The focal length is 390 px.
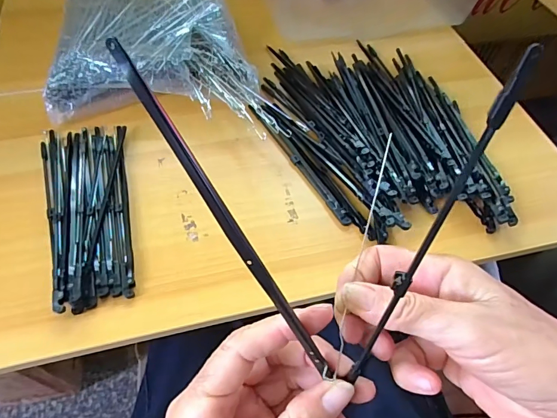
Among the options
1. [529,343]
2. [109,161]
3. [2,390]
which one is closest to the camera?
[529,343]

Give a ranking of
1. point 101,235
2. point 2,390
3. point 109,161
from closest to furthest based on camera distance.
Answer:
1. point 101,235
2. point 109,161
3. point 2,390

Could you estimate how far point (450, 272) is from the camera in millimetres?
205

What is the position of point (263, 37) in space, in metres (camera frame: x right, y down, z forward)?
(-0.020, -0.220, 0.502)

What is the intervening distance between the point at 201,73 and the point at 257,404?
327 millimetres

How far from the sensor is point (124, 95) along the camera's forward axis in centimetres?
41.5

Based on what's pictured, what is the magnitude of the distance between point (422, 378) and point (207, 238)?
0.665ft

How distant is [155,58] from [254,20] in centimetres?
17.6

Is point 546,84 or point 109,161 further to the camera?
point 546,84

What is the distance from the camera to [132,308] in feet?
0.991

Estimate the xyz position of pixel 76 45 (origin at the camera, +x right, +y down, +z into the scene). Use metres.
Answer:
(-0.208, -0.169, 0.400)

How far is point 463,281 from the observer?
200 mm

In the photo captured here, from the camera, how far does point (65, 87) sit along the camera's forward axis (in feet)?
1.289

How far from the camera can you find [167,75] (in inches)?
15.78

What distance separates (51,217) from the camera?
1.100 ft

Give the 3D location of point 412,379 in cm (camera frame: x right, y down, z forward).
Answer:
(6.7, 8.5, 20.0)

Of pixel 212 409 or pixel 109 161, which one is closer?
pixel 212 409

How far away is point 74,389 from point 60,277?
1.868 feet

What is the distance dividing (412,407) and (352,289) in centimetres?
20.0

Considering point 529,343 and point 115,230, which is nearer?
point 529,343

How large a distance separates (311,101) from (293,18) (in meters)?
0.173

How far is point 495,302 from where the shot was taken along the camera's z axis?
187 millimetres

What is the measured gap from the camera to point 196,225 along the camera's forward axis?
34.6 cm
